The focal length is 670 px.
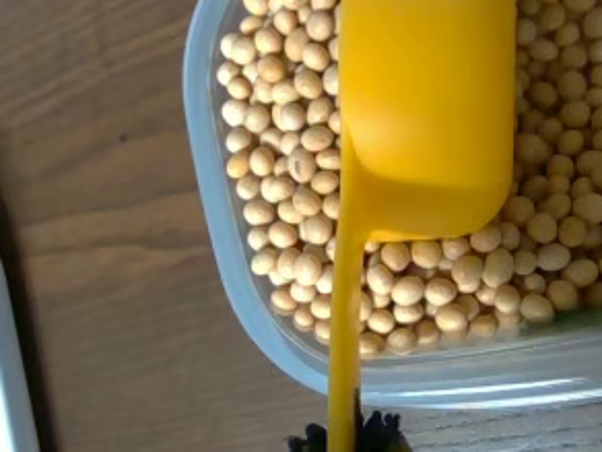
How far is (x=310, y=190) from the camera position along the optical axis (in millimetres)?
156

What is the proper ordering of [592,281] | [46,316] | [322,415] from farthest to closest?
[46,316], [322,415], [592,281]

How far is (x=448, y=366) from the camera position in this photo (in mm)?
138

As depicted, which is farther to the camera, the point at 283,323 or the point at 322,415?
the point at 322,415

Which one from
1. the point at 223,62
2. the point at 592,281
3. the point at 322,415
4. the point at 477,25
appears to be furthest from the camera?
the point at 322,415

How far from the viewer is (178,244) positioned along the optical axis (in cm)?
25.8

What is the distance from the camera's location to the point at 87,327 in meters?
0.279

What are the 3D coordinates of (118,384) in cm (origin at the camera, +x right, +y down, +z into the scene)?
(-7.4, 6.4, 27.2)

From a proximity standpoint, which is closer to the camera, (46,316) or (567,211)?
(567,211)

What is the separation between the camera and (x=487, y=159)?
121 mm

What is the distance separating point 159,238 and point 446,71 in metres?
0.168

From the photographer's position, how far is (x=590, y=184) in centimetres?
14.4

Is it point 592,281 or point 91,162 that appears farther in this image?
point 91,162

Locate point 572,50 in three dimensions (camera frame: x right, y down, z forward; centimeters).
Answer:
(6.0, -3.9, 14.7)

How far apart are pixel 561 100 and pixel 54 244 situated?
0.713 feet

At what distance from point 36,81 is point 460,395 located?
23.5 cm

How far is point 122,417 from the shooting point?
27.1 centimetres

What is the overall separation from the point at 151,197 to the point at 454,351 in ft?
0.514

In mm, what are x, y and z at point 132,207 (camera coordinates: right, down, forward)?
(-66, -7, 268)

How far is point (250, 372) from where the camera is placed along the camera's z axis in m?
0.243

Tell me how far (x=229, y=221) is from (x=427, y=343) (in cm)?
5.4

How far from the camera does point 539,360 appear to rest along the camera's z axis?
129mm

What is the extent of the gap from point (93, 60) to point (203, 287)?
10.4 centimetres
